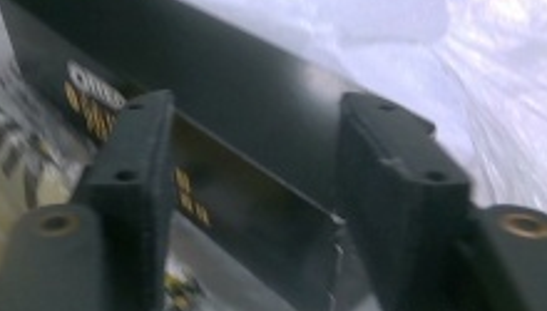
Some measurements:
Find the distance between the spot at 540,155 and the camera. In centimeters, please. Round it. about 23 cm
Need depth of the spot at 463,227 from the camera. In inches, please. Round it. about 3 in
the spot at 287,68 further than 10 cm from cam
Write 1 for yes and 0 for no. 1
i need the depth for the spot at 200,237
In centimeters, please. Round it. about 20 cm
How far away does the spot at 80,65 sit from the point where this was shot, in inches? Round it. about 8 in
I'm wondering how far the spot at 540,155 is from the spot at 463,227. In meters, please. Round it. about 0.18 m
